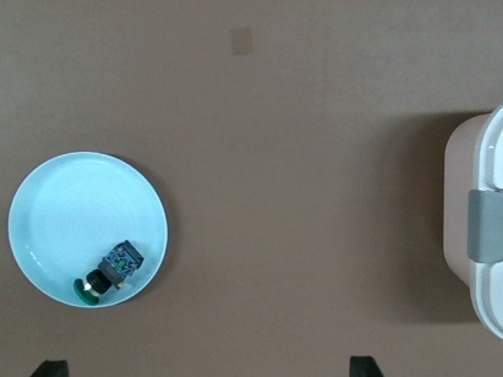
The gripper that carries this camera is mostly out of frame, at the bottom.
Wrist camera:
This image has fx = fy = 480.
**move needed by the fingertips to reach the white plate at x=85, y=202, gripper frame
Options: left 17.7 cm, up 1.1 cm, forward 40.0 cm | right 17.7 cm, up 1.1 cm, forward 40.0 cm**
left 17.7 cm, up 1.1 cm, forward 40.0 cm

